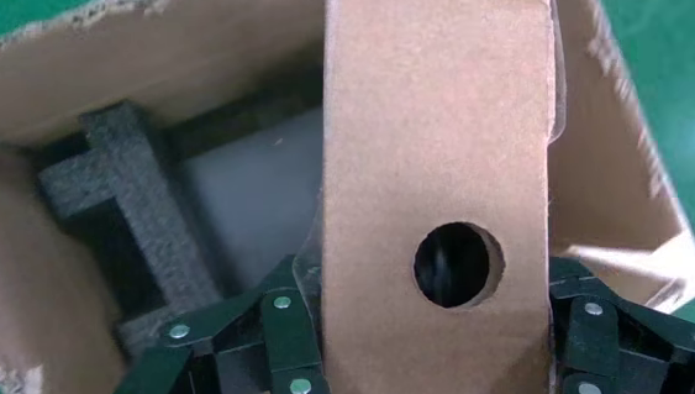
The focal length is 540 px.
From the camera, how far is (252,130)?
60.9 centimetres

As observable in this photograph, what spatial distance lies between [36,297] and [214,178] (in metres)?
0.25

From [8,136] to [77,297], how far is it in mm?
133

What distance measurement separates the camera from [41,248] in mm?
423

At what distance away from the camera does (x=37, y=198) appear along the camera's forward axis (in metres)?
0.46

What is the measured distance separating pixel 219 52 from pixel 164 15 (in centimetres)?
9.2

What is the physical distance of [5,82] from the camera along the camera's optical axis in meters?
0.35

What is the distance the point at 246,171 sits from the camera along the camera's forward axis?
1.996ft

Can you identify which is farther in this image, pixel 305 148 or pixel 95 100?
pixel 305 148

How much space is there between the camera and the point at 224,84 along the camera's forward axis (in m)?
0.53

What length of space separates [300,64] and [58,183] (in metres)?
0.25

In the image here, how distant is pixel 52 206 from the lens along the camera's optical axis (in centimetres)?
47.1

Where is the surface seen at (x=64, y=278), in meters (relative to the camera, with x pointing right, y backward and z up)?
(-0.217, -0.432, -0.064)

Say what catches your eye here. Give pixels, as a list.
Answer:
- box (436, 143)

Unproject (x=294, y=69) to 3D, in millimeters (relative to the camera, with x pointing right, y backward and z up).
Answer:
(-53, -568, 130)

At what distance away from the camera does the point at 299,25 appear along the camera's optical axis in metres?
0.47
